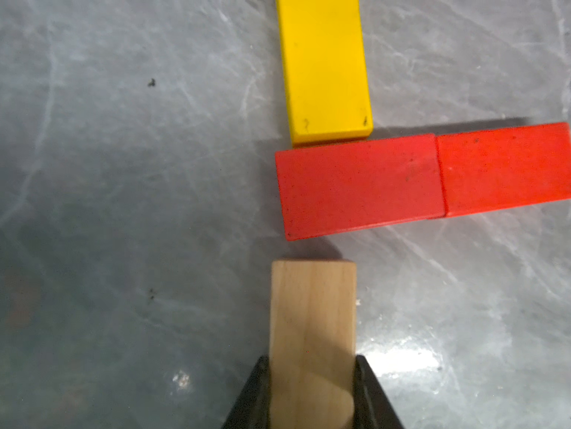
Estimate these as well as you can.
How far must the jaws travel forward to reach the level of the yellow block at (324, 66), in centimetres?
4.2
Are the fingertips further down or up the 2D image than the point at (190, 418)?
up
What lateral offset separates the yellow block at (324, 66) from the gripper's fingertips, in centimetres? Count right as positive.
0.3
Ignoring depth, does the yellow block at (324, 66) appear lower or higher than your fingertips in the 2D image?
higher
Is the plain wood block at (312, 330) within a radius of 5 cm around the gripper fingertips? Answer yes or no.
yes
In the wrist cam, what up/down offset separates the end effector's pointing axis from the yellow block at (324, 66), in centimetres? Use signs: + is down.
-9.5
